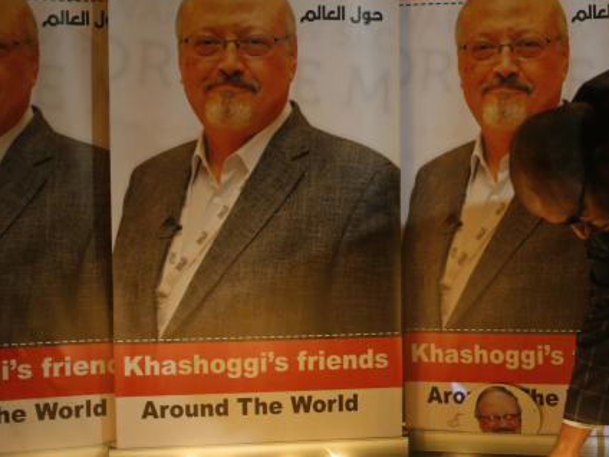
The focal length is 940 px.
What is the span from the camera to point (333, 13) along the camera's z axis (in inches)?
169

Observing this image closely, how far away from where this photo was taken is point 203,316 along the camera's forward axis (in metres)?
4.34

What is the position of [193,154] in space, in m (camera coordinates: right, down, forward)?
(-0.49, -0.34, 4.33)

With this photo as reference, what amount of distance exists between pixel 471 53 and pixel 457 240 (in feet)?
2.86

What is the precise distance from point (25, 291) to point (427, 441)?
6.43 feet

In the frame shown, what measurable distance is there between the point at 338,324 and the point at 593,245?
5.46ft

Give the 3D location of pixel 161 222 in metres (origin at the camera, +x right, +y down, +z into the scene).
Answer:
(-0.63, -0.03, 4.34)

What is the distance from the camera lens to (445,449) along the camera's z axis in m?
4.39

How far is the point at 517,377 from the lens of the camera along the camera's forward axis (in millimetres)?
4254

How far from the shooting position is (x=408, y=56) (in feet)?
14.5

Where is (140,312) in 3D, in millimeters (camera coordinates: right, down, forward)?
(-721, 372, 4358)

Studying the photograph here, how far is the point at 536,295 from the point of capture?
422 cm

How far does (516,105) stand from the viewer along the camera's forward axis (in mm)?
4190

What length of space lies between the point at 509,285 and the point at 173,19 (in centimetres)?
194

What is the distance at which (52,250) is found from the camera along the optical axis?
4488mm

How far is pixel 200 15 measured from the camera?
14.1 feet

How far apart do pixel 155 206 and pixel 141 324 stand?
53 cm

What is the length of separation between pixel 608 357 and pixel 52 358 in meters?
2.61
